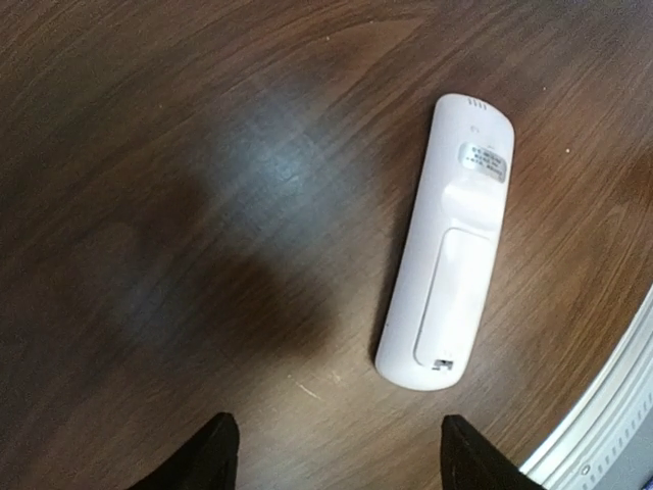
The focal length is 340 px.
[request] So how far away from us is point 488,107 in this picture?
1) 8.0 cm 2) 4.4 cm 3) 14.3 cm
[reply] 3
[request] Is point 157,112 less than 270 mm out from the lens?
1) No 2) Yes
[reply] 2
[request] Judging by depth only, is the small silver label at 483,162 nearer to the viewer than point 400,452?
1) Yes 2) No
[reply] 1
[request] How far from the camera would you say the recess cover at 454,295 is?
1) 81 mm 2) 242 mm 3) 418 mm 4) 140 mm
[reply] 4
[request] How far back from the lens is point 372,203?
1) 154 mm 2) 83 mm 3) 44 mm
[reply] 1
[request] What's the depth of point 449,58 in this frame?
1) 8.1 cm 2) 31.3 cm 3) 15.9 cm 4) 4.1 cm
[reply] 3
